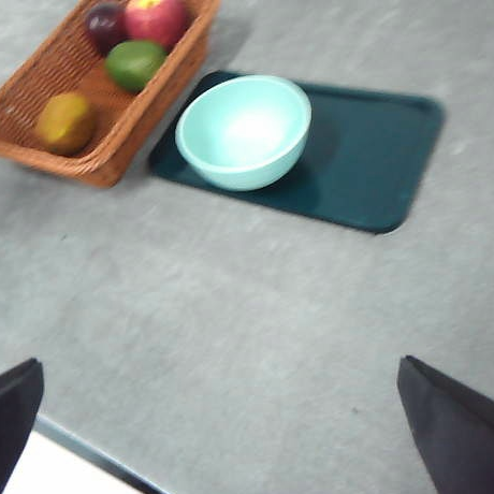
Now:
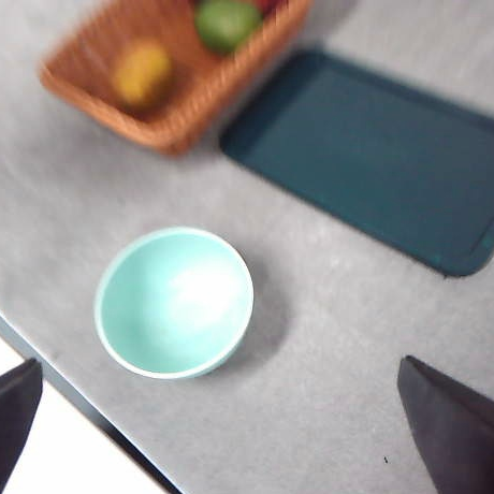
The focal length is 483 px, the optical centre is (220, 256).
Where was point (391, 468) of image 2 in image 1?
[362, 417]
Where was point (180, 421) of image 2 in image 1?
[152, 424]
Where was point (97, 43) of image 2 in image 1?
[19, 102]
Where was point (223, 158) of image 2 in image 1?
[154, 178]
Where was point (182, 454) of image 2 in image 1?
[158, 456]
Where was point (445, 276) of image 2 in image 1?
[374, 233]
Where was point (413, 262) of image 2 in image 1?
[344, 228]
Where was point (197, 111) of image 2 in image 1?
[119, 135]
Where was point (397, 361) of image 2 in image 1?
[348, 318]
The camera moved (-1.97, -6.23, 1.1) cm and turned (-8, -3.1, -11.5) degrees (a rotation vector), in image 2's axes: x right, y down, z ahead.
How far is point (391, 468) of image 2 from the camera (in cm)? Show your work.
Same point in image 1: (362, 417)
Lens distortion: small
Corrected for the turn = (362, 417) rotated by (8, 3.1, 11.5) degrees = (357, 374)
Disparity in y = 374 - 468 = -94 px
Pixels from centre = 374 - 256 = 118 px
Depth = (focal length · move down - pixels from centre · move ahead) / disparity = (483 · (-6.23) - 118 · 1.1) / (-94) = (-3009.09 - 129.8) / (-94) = -3138.89 / (-94) = 33.4 cm
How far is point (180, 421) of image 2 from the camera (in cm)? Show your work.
Same point in image 1: (152, 424)
Lens distortion: small
Corrected for the turn = (152, 424) rotated by (8, 3.1, 11.5) degrees = (156, 337)
Disparity in y = 337 - 421 = -84 px
Pixels from centre = 337 - 256 = 81 px
Depth = (focal length · move down - pixels from centre · move ahead) / disparity = (483 · (-6.23) - 81 · 1.1) / (-84) = (-3009.09 - 89.1) / (-84) = -3098.19 / (-84) = 36.9 cm
